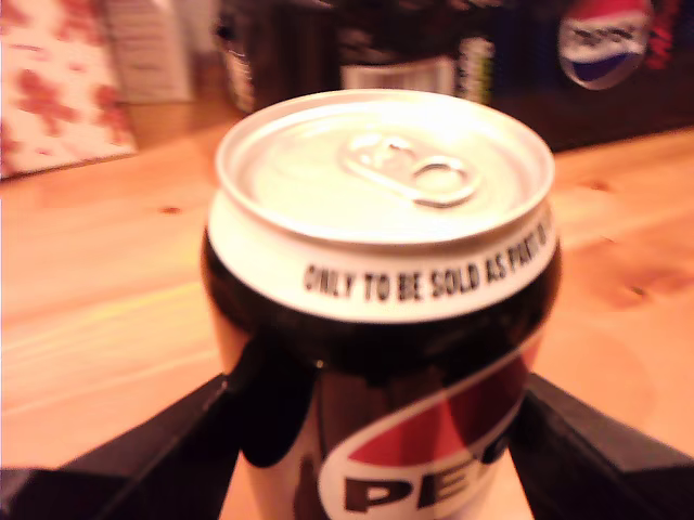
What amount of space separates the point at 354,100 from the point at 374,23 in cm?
17.3

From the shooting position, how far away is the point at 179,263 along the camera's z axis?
0.242m

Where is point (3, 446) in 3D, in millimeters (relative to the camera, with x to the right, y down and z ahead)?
(-117, 61, 164)

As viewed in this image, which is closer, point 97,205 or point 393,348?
point 393,348

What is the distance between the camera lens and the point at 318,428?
0.244ft

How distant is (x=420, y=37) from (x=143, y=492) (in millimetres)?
238

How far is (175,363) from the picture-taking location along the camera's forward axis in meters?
0.192

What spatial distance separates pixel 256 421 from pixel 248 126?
51 mm

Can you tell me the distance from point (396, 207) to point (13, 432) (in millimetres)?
173

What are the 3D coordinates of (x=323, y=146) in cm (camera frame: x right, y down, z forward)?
(-0.5, -1.9, 7.9)

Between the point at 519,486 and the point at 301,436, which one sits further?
the point at 519,486

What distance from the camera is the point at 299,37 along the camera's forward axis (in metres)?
0.239

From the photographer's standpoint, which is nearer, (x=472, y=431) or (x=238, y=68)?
(x=472, y=431)

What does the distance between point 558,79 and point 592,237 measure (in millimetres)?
103

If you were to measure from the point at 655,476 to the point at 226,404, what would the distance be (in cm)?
8.1

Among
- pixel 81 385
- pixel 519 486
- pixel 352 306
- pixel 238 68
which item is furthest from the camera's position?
pixel 238 68

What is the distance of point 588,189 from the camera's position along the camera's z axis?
0.294 meters

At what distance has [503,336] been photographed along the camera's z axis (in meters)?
0.068

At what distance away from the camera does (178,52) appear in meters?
0.389

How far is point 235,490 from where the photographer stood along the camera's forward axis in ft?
0.495

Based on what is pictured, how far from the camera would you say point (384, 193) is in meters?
0.068

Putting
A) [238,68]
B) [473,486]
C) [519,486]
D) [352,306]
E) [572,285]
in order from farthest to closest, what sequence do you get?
[238,68]
[572,285]
[519,486]
[473,486]
[352,306]

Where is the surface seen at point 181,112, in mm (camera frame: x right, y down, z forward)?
(-140, -124, 398)
